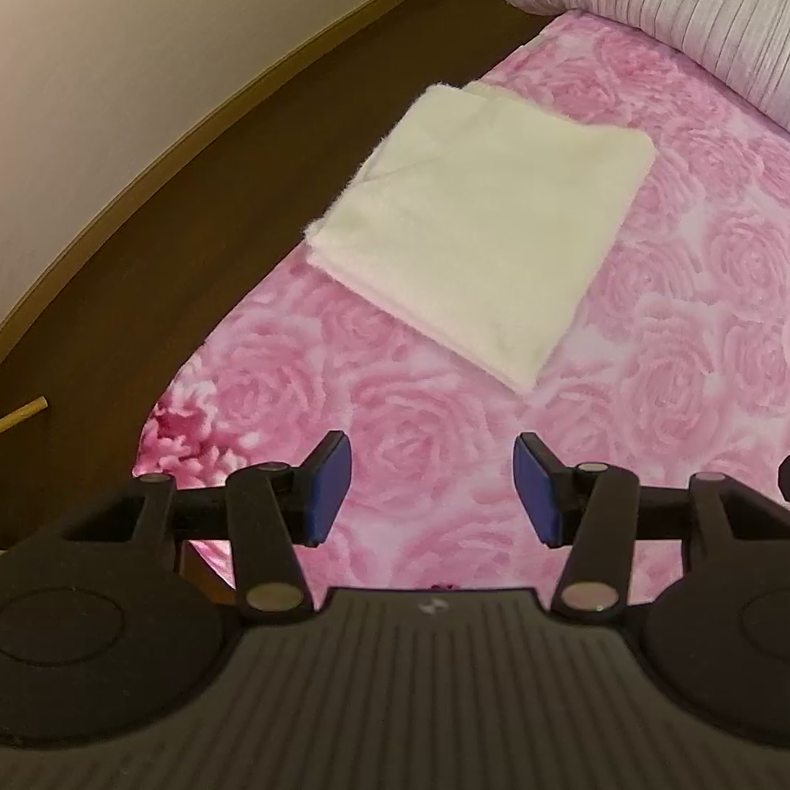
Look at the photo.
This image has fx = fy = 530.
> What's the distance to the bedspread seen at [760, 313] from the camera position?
around 49.4 centimetres
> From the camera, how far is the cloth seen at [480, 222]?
around 51.0 centimetres
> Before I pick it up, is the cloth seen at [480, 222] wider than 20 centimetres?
yes
